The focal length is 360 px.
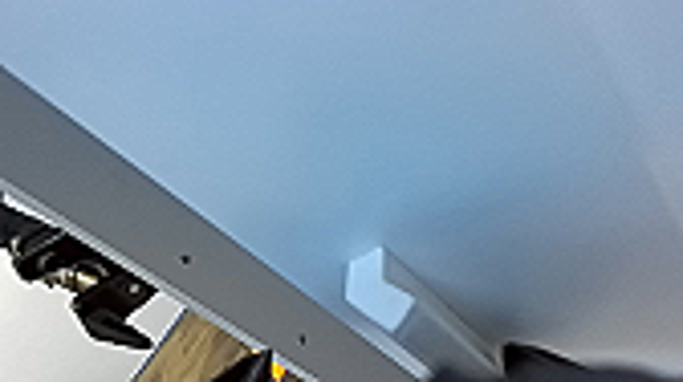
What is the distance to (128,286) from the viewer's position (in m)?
0.365

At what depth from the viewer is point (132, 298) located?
0.366 meters

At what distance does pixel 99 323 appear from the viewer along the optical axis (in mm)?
345

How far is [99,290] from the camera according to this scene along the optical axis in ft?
1.155

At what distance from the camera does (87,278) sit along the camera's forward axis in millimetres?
356

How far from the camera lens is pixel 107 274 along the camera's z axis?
0.363m

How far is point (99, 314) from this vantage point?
348 millimetres
